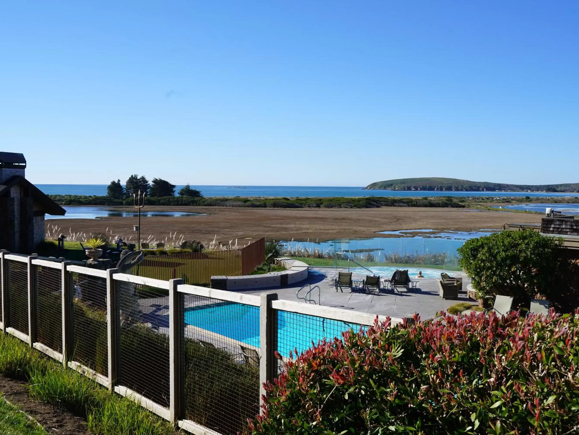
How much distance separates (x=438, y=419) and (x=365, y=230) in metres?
50.5

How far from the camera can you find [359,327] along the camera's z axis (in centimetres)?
526

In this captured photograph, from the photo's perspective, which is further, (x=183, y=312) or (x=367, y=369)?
(x=183, y=312)

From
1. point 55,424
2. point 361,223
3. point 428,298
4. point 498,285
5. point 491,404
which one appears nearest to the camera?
point 491,404

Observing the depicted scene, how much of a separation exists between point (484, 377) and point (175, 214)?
7329 centimetres

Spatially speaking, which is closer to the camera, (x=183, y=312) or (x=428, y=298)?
(x=183, y=312)

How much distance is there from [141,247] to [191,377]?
23541 millimetres

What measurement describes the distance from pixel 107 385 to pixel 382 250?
25.2 meters

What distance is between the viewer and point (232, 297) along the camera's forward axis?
5.01 meters

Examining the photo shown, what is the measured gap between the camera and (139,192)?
2570 centimetres

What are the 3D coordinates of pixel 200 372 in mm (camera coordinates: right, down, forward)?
(-1004, 1751, 5821)

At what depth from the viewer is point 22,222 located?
1016 inches

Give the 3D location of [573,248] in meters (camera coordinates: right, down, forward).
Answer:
(7.88, 0.86, 14.29)

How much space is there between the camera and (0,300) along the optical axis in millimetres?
9901

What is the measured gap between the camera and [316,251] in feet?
99.5

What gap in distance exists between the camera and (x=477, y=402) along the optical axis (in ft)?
8.75

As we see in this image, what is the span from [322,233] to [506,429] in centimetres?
4679

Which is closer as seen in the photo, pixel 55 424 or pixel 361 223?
pixel 55 424

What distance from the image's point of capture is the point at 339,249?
3221 cm

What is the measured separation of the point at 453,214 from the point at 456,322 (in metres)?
79.2

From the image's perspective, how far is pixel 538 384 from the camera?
250 cm

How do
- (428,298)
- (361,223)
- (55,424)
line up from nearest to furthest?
(55,424)
(428,298)
(361,223)

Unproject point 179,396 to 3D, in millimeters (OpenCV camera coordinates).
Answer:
(-1209, 1957, 5621)
